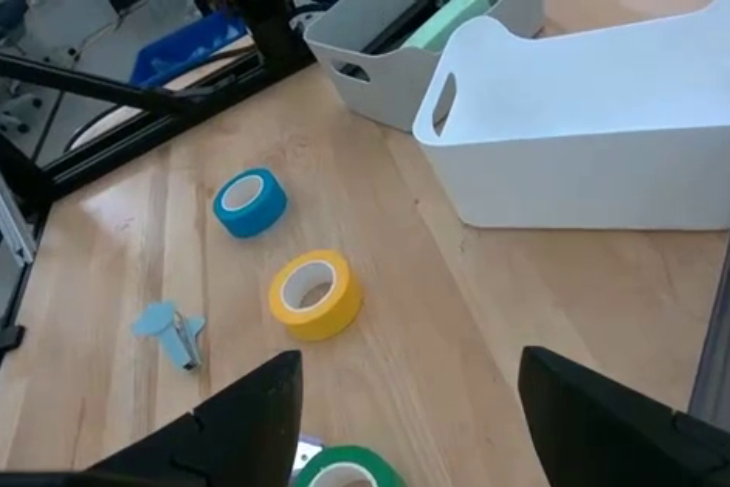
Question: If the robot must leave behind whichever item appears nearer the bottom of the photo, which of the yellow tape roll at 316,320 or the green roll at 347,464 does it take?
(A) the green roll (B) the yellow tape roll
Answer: (B)

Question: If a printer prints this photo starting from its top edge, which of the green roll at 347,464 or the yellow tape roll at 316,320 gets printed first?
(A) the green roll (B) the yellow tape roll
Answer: (B)

